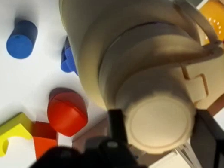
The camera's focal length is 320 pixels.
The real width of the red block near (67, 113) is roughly 0.054 m.
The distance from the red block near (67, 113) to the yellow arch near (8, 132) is 0.097 m.
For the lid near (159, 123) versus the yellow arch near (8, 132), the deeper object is the yellow arch.
